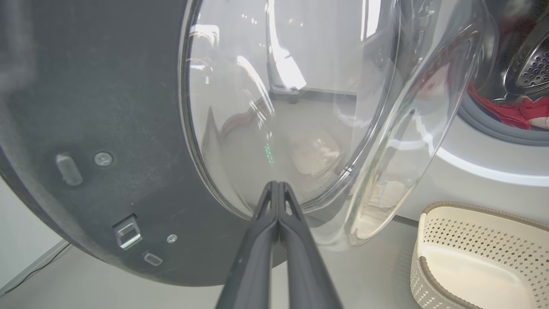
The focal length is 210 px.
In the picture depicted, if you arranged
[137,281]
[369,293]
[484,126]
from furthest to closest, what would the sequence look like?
[137,281]
[369,293]
[484,126]

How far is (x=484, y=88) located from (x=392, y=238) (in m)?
0.394

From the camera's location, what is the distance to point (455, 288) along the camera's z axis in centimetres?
43.8

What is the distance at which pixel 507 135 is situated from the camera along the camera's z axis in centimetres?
36.9

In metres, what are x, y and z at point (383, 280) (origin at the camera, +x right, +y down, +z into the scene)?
(0.251, 0.268, 0.481)

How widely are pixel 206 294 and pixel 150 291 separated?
15.9cm

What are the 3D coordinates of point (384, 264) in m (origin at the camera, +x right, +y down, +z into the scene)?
(0.266, 0.244, 0.507)

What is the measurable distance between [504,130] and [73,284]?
1.072 m

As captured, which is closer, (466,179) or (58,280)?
(466,179)

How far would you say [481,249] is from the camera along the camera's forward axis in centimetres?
48.7

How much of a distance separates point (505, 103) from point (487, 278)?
376 millimetres

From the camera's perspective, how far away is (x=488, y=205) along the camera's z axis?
43.8 centimetres

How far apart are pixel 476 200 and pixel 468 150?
0.403 ft

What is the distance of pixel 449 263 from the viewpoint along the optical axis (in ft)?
1.568

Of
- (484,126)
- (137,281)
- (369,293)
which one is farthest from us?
(137,281)

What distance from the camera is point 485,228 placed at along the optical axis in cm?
46.4

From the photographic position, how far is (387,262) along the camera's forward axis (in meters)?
0.512

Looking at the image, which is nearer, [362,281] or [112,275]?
[362,281]

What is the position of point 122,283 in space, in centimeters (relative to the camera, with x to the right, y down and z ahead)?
(-41.4, 31.9, 54.9)

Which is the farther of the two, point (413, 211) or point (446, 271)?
point (413, 211)

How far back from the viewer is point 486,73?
38.7 cm

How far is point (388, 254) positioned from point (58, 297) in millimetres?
874

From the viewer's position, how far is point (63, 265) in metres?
0.596
